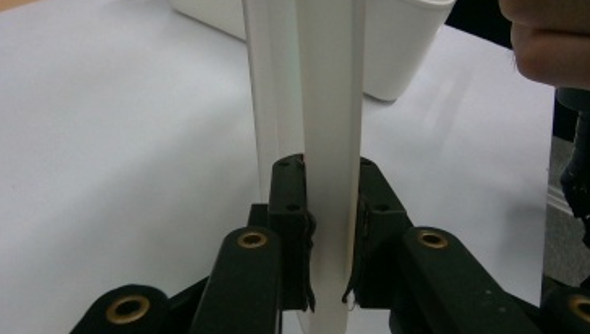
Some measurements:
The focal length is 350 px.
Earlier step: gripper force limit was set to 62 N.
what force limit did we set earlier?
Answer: 62 N
Would you say the spot seen at [326, 101] sits under 3cm away from the camera? Write 1 for yes and 0 for no.
Answer: 0
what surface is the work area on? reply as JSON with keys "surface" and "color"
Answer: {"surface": "flat tabletop or sheet", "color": "white"}
Compute the depth of the spot at pixel [365, 250] in camera coordinates. Answer in a sentence.
Answer: The distance between the lens and the spot at pixel [365, 250] is 7.7cm.
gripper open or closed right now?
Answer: It's closed around something, with the jaws not fully shut.
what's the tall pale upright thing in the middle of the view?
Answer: It's a long, straight white piece that looks like a plastic strip or panel with a lengthwise edge.
the depth at the spot at pixel [143, 253]? Answer in a sentence.
Answer: The spot at pixel [143, 253] is at a depth of 19.2cm.
Q: distance between the spot at pixel [36, 133] and the spot seen at [326, 101]? Answer in a sentence.
Answer: The distance separating the spot at pixel [36, 133] and the spot seen at [326, 101] is roughly 25.3cm.
